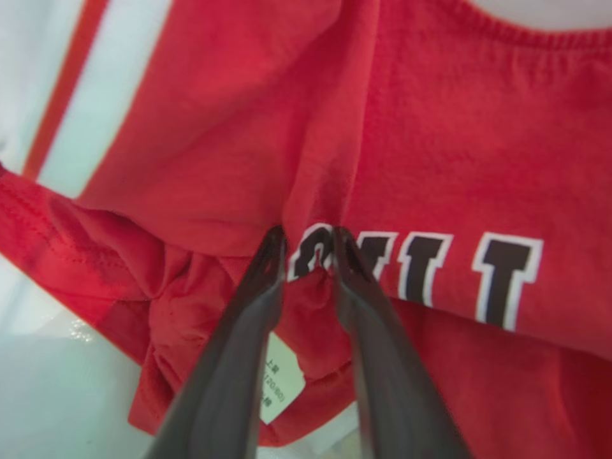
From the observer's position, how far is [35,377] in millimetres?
111

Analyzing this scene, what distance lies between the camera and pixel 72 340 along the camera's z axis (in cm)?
11.7

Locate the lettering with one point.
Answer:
(431,268)

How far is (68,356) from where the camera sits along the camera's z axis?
0.381 ft

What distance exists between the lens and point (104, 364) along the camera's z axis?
121mm

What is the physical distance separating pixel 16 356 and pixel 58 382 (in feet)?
0.058

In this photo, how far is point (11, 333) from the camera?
10.8 cm

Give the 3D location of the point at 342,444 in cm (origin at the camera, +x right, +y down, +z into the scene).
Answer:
(1.7, 9.8, 14.3)

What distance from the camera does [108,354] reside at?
0.398 ft

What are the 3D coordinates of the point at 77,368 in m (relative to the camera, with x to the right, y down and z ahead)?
(-0.088, 0.054, 0.117)

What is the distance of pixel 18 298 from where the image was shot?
0.356 ft

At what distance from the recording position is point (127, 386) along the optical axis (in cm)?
12.4
